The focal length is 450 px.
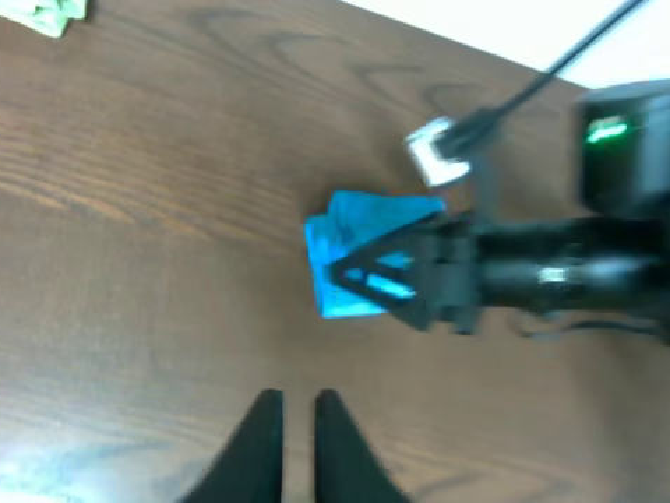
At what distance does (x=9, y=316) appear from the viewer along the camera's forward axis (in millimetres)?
344

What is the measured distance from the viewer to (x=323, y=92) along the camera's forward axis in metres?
0.522

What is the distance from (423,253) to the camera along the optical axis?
0.279 meters

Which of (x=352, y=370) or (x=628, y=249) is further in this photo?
(x=352, y=370)

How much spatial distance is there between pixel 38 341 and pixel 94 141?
7.41 inches

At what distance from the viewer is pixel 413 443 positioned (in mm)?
441

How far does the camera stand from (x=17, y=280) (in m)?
0.353

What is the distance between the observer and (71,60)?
423 millimetres

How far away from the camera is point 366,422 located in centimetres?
42.9

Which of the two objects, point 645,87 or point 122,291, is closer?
point 645,87

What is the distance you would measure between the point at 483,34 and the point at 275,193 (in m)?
0.386

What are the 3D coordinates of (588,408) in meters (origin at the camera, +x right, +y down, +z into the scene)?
(0.281, 0.175, 0.527)

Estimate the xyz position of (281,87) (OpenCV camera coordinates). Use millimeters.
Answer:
(-61, -183, 503)

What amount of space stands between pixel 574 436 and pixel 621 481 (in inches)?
2.83

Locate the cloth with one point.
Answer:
(365, 239)

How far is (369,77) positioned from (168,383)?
1.350ft

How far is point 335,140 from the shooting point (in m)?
0.508

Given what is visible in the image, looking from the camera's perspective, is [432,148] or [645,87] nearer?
[645,87]
